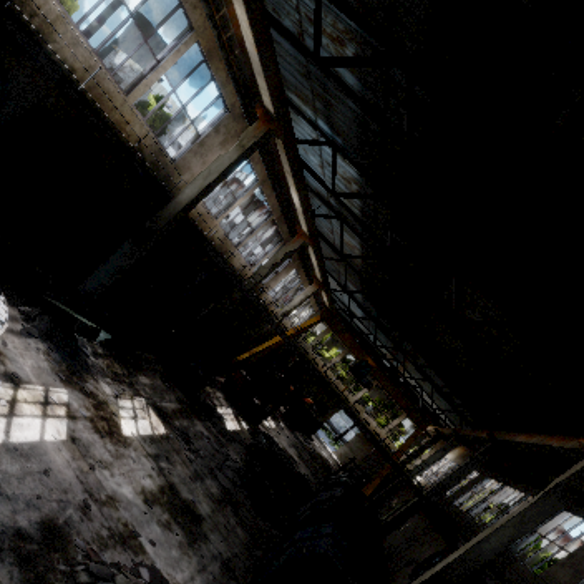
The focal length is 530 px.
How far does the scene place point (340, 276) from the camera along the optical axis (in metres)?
38.9

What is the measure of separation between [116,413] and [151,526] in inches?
125

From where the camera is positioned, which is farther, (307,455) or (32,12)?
(307,455)

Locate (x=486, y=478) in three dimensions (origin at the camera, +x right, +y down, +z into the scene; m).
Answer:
(11.32, 11.15, 32.39)

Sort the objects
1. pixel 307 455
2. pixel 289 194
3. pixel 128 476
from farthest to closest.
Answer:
pixel 307 455 > pixel 289 194 > pixel 128 476

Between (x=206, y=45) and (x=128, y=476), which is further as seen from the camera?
(x=206, y=45)

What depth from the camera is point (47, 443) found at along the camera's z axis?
7813mm

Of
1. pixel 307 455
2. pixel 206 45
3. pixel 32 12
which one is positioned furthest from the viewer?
pixel 307 455

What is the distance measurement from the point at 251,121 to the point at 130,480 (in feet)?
50.3

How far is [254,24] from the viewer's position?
41.5 feet

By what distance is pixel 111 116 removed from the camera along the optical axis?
51.6 feet

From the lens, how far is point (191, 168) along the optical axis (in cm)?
2058

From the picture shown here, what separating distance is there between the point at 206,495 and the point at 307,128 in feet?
46.3

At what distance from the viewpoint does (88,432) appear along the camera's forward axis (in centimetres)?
940

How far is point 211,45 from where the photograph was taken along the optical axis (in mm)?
16728

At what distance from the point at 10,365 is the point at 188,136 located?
57.2 metres

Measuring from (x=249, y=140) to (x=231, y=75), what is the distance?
3.30 m

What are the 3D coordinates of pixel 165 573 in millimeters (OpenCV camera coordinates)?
(-2064, 4619, 7999)

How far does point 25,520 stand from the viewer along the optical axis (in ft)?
19.7

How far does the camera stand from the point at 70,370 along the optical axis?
35.5ft

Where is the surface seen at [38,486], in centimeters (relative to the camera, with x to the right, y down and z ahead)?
(-357, 274, 677)

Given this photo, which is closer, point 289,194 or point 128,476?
point 128,476

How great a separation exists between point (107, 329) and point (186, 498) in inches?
260
